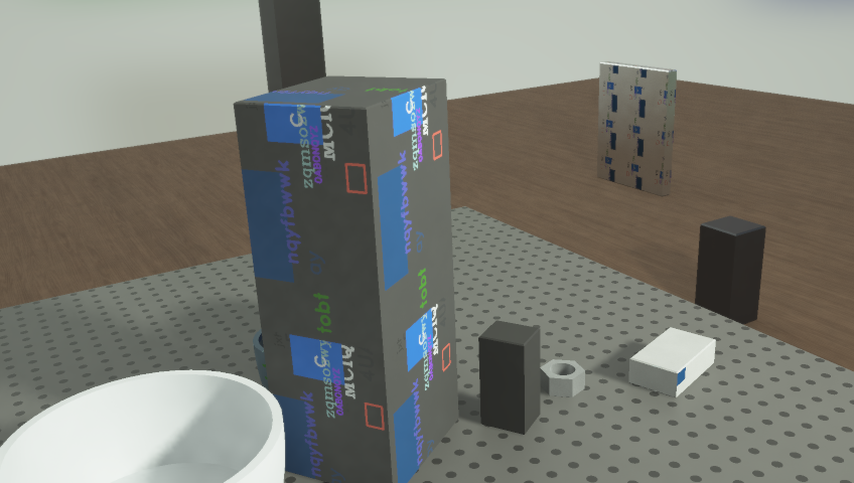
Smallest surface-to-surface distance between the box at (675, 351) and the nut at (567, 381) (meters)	0.031
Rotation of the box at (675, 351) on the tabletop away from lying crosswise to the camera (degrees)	49
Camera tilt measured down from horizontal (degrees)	19
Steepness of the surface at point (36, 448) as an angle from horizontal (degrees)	87
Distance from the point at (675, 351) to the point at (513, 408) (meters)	0.129
